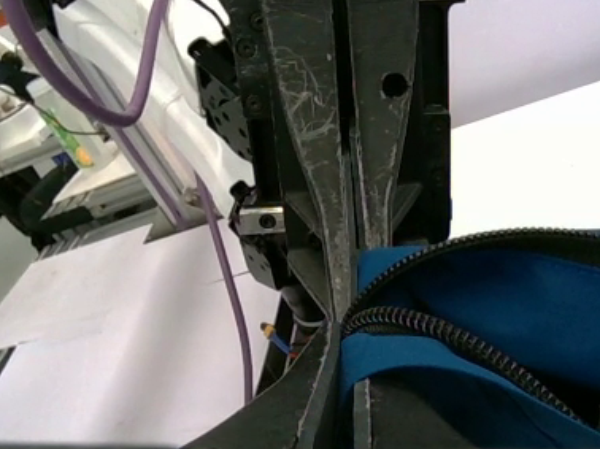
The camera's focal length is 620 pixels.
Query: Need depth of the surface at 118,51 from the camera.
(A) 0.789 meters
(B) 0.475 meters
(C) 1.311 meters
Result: B
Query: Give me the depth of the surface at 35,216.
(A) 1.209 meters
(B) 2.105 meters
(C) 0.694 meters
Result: A
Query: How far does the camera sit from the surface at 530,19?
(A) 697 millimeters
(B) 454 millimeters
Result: A
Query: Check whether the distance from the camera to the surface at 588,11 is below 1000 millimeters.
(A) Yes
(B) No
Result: A
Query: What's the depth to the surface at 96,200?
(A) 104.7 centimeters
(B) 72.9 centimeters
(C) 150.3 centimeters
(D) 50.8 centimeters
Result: A
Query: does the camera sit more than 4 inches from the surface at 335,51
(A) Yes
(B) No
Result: A
